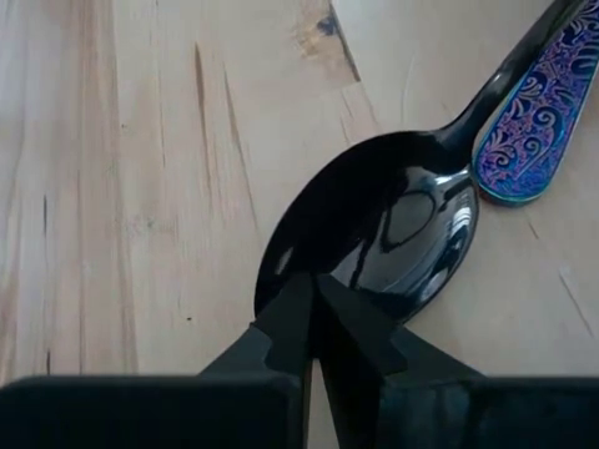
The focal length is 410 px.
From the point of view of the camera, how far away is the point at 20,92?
0.161 metres

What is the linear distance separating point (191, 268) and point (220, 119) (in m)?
0.052

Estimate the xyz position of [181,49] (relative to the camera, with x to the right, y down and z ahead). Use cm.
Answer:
(-4.5, -6.6, 15.0)

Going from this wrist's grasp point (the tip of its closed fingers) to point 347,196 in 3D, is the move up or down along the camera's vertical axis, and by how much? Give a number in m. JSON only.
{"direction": "up", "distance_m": 0.026}

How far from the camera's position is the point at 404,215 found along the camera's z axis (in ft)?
0.361

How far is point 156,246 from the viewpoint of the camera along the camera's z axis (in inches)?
4.95

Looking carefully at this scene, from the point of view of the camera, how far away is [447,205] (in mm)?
109

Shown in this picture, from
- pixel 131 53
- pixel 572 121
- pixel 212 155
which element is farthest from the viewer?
pixel 131 53

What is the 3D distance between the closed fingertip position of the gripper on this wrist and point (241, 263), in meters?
0.024

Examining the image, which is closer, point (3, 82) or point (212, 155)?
point (212, 155)

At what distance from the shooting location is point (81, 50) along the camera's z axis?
161mm

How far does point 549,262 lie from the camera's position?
0.102 m

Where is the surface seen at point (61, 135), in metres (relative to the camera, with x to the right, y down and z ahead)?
(-0.091, -0.034, 0.149)

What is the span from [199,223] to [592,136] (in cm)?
11.2

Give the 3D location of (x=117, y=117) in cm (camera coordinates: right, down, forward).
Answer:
(-6.7, -3.9, 14.6)

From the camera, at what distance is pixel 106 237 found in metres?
0.130

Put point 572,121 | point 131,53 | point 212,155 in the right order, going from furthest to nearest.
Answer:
1. point 131,53
2. point 212,155
3. point 572,121

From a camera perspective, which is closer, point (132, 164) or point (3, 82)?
point (132, 164)

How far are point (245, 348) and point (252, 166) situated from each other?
0.241 ft

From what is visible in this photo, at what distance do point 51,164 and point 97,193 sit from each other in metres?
0.027

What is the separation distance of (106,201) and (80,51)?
0.240 ft

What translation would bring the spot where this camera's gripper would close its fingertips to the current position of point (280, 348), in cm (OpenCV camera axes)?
(-0.8, 0.2, -4.4)

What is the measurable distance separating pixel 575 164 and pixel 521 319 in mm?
44

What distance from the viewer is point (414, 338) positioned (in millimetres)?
71

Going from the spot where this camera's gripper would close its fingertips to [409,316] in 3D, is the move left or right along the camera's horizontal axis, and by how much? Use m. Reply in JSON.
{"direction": "right", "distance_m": 0.023}

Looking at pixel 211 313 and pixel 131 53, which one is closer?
pixel 211 313

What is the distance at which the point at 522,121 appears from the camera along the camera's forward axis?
11.1 cm
